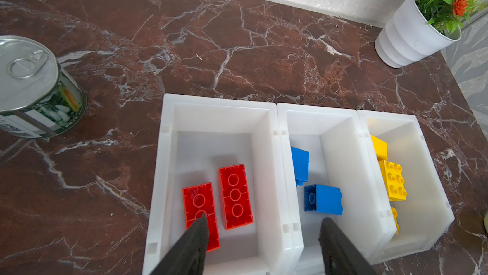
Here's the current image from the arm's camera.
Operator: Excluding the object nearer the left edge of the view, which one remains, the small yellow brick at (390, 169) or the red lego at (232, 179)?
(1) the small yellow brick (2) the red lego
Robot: 1
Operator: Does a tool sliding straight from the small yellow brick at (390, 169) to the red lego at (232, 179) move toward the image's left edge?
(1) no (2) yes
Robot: 2
